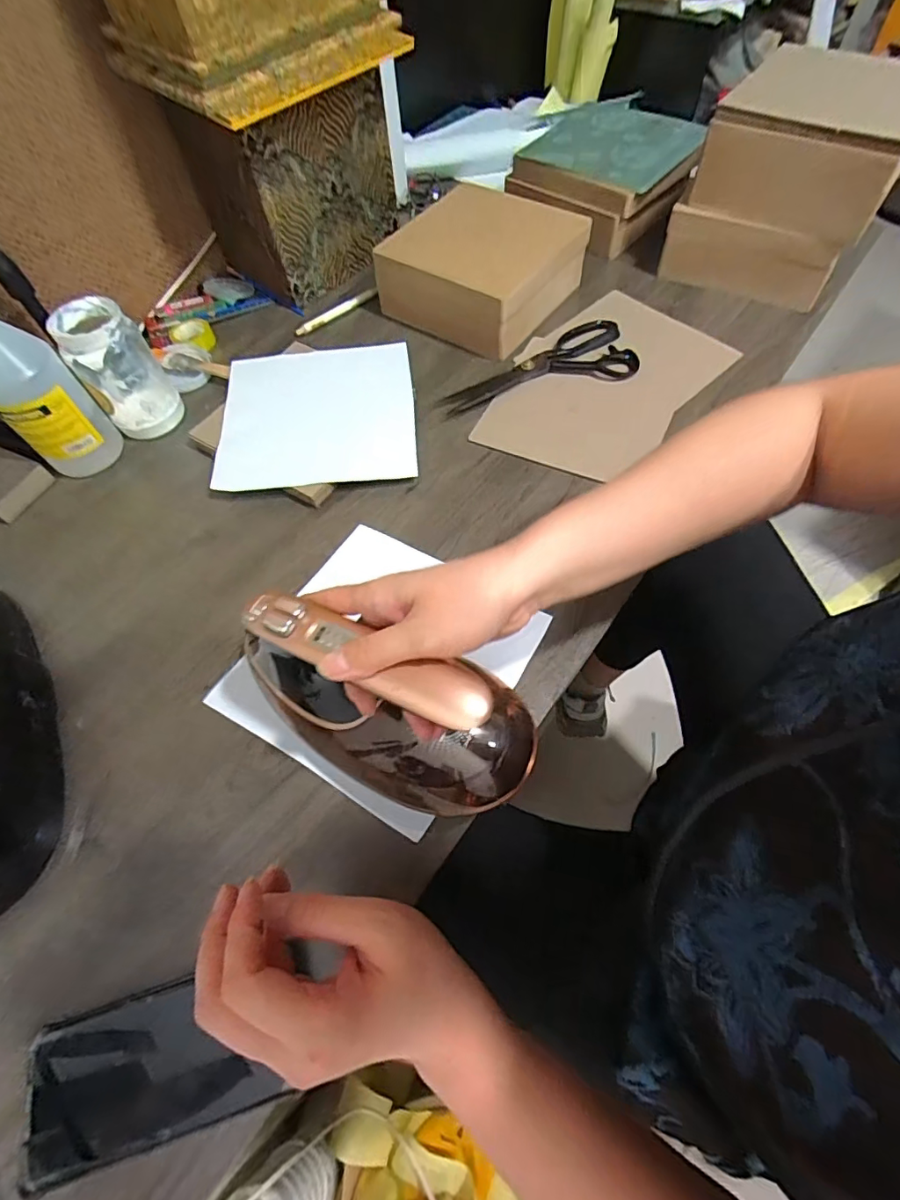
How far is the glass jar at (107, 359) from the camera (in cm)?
55.9
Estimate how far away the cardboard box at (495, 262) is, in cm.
63.6
